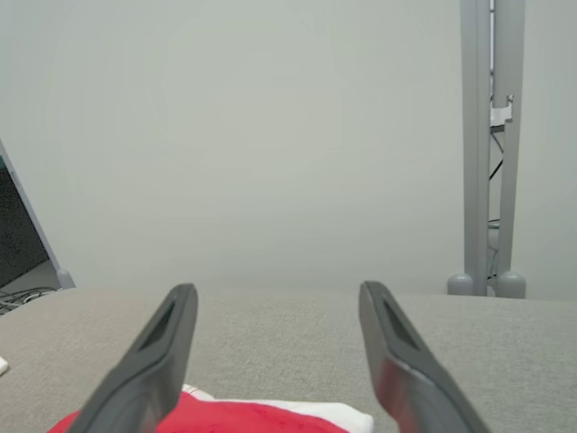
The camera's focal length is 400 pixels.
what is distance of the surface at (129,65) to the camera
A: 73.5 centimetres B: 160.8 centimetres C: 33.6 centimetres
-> A: 73.5 centimetres
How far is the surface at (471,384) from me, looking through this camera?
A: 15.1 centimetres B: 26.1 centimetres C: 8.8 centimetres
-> B: 26.1 centimetres
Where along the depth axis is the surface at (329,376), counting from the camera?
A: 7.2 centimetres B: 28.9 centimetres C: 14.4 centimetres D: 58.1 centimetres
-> B: 28.9 centimetres
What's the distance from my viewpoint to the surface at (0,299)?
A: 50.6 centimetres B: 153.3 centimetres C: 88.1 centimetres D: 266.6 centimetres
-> B: 153.3 centimetres
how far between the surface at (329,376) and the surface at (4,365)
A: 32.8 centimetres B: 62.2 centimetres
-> A: 32.8 centimetres
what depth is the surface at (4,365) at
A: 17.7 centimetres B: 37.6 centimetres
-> B: 37.6 centimetres
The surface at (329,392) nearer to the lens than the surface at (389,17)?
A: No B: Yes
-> B: Yes
